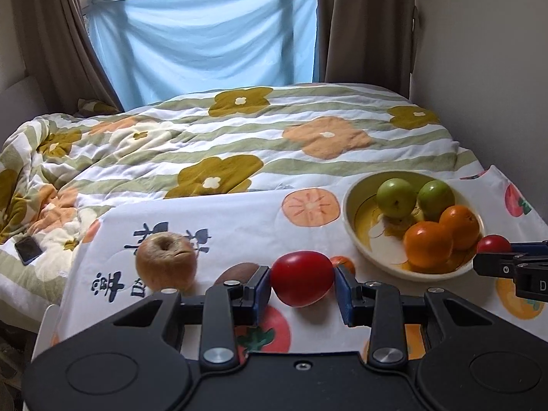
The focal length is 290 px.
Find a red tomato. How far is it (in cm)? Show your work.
Position in the image: (300, 277)
Opposite edges: (297, 251), (307, 305)
Span in pixels = sqrt((307 - 297)^2 + (305 - 251)^2) = 55 px
Actual span: about 2.8 cm
Distance from the camera = focal length * actual span / span in pixels = 290 * 2.8 / 55 = 14.8 cm
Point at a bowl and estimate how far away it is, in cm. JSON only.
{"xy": [364, 221], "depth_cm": 38.4}
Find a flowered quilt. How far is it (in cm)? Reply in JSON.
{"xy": [67, 169], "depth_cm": 80.7}
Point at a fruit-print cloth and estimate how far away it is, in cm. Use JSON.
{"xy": [257, 228], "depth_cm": 38.4}
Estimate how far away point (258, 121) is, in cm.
104.0
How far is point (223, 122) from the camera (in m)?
1.06
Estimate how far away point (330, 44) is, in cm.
132.4
